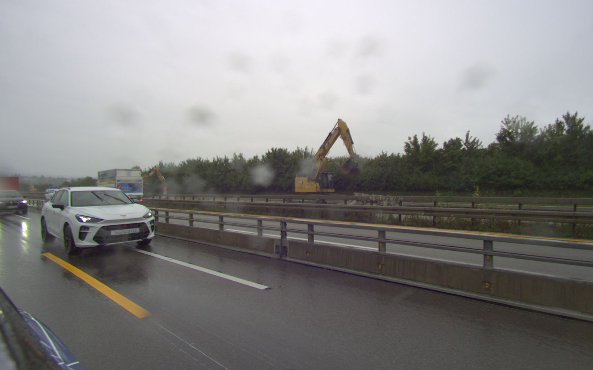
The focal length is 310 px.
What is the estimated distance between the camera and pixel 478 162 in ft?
110

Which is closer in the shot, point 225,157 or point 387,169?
point 387,169

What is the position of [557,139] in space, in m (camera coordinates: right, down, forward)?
(24.62, -3.98, 28.63)

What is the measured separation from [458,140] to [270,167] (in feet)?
93.0

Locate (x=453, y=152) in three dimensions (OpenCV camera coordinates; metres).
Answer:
(18.25, -3.47, 34.89)

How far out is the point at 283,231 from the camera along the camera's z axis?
35.0 feet

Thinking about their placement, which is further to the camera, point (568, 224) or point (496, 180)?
point (496, 180)

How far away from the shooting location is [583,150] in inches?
1088

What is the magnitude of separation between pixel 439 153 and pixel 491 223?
92.8 ft

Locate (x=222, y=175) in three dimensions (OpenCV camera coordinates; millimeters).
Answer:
(-13789, -1580, 60834)

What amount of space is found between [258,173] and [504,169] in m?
33.8

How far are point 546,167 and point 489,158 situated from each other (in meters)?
4.85

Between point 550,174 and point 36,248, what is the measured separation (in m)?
38.1

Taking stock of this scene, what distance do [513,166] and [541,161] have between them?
3280mm

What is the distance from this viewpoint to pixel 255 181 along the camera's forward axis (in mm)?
54789

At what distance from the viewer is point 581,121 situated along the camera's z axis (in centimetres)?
2852

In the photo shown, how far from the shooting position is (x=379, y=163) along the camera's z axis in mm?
41344

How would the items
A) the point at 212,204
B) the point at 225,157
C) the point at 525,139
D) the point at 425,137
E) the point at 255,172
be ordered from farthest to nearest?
the point at 225,157
the point at 255,172
the point at 425,137
the point at 525,139
the point at 212,204

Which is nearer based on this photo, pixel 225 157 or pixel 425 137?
pixel 425 137

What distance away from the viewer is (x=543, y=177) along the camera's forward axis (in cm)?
2949

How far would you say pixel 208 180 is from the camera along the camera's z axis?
61727mm

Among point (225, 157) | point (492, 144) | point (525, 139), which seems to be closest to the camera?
point (525, 139)

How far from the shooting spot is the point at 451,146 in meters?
35.2
